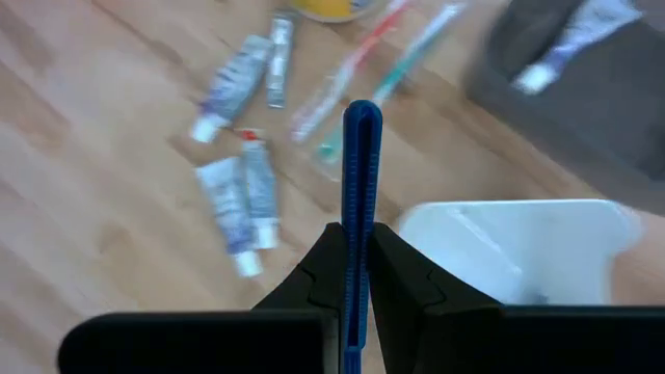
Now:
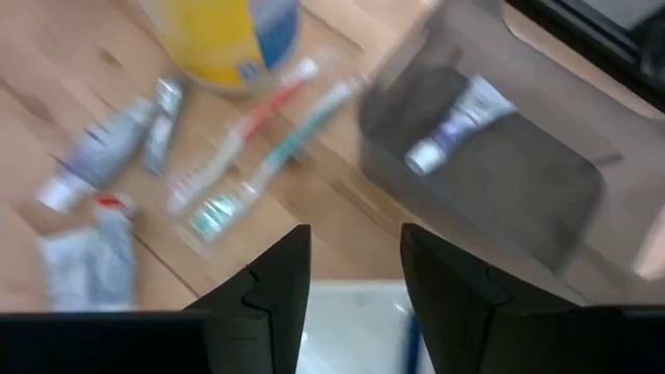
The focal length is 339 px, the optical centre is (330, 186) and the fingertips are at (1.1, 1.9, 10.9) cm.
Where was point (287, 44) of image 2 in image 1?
out of view
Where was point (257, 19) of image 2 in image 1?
out of view
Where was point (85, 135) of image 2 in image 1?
[217, 76]
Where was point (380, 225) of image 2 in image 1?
[483, 145]
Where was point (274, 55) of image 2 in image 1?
out of view
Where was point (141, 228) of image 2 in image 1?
[272, 155]
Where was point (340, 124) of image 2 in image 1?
[445, 46]
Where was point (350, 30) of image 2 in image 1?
out of view
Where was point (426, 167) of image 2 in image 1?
[536, 87]
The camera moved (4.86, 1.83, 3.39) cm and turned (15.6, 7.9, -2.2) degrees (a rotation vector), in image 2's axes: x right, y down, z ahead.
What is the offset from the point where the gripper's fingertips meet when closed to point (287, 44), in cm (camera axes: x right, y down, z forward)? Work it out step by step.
Match in image 1: out of view, so can't triangulate
Estimated depth ≈ 24.8 cm
Right of the camera = (x − centre x) × depth ÷ focal length = (287 − 330) × 24.8 ÷ 339 = -3.1 cm
Down from the camera = (y − centre y) × depth ÷ focal length = (44 − 186) × 24.8 ÷ 339 = -10.4 cm
From the fingertips = (right, down, depth) − fingertips = (-3.1, -10.4, 24.8) − (1.1, 1.9, 10.9) = (-4.2, -12.3, 13.9) cm
Between the fingers? no
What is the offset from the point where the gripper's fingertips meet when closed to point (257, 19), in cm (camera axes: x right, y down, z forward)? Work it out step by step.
Match in image 1: out of view, so can't triangulate
Estimated depth ≈ 20.0 cm
Right of the camera ≈ -4.4 cm
Down from the camera ≈ -10.0 cm
From the fingertips = (right, down, depth) − fingertips = (-4.4, -10.0, 20.0) − (1.1, 1.9, 10.9) = (-5.5, -11.9, 9.1) cm
Between the fingers? no
